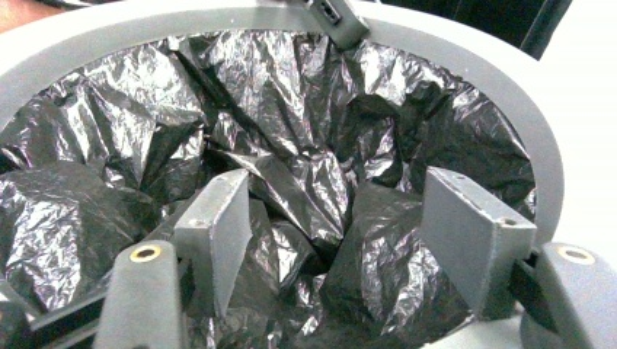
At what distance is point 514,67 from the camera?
0.524 ft

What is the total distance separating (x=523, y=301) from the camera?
0.067m

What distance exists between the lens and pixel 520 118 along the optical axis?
0.146 m

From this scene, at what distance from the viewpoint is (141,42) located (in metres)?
0.198

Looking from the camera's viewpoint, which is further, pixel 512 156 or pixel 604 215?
pixel 512 156

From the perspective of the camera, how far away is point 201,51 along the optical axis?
22.6cm

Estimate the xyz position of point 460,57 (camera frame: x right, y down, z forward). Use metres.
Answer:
(0.088, -0.067, 0.181)

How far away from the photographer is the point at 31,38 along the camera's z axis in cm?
15.5

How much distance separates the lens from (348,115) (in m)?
0.239

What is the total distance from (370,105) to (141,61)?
151 millimetres

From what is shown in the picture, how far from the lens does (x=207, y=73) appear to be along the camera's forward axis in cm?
23.4

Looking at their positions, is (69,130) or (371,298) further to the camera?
(69,130)

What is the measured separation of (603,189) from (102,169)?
215 millimetres

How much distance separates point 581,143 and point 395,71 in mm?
115

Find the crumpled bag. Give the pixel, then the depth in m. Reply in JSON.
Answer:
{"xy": [291, 167], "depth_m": 0.241}

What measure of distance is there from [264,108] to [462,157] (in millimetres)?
140

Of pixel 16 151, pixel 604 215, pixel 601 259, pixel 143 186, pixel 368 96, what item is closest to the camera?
pixel 601 259

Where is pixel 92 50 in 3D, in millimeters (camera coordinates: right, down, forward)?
(-120, -69, 175)
